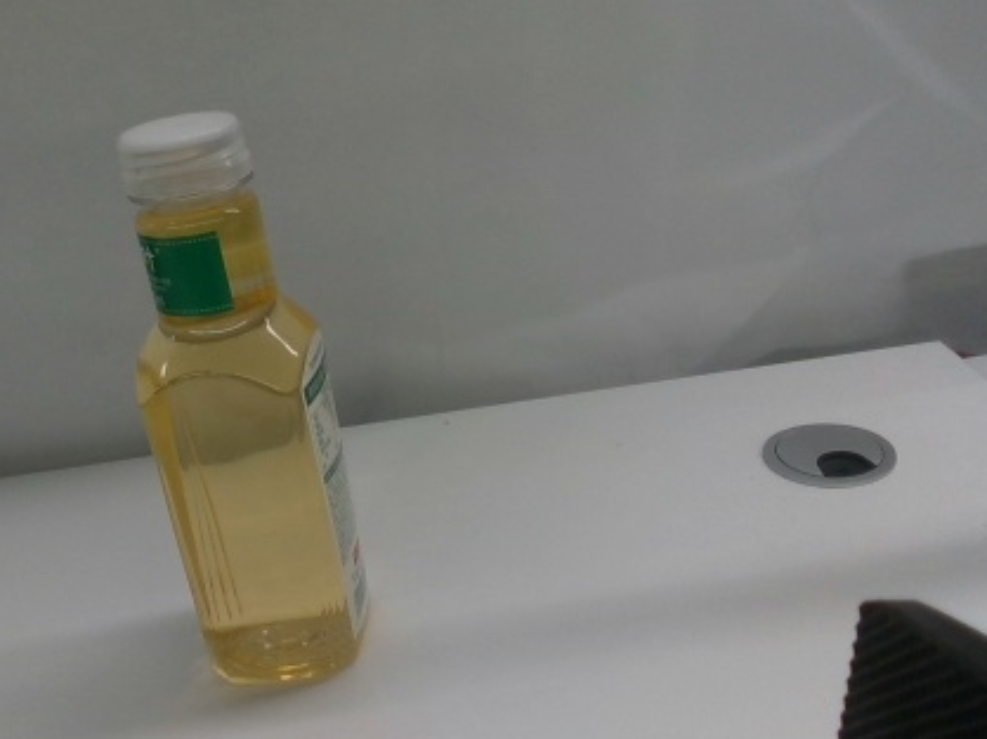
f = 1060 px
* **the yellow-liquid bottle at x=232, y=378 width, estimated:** 6.0 cm
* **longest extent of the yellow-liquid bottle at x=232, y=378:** 20.4 cm
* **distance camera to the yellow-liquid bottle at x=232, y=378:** 33.2 cm
